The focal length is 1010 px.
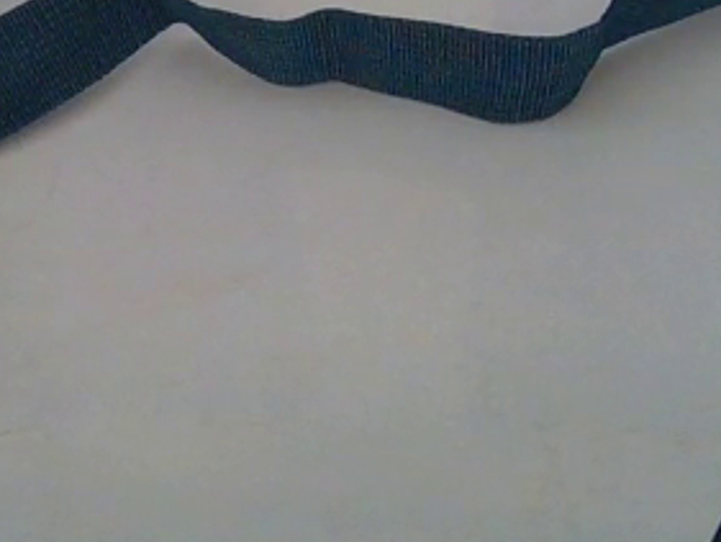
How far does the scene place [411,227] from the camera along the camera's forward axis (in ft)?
0.660

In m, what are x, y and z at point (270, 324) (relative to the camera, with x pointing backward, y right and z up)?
(-0.190, -0.017, -0.010)

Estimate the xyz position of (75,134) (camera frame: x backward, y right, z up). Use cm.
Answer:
(-21.8, -6.4, 3.0)

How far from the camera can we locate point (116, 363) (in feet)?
0.609

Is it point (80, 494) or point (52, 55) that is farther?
point (52, 55)

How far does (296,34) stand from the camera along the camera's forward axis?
209 millimetres

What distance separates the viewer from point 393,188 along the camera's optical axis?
0.207m

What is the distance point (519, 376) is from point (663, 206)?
0.047 m

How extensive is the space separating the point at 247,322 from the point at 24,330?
44mm

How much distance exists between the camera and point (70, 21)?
207mm

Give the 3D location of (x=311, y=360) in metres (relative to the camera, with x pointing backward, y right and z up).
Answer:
(-0.185, -0.009, -0.016)

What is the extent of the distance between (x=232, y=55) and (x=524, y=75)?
0.063 meters

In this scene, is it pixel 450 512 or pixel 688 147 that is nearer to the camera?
pixel 450 512

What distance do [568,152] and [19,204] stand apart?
11.4 cm

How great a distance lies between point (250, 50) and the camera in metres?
0.217

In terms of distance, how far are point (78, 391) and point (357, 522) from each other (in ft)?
0.183

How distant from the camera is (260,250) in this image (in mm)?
199

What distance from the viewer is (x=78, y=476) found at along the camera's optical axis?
17.4cm

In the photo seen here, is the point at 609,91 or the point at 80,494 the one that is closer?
the point at 80,494

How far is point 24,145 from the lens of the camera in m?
0.217

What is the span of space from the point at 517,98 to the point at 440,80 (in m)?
0.016
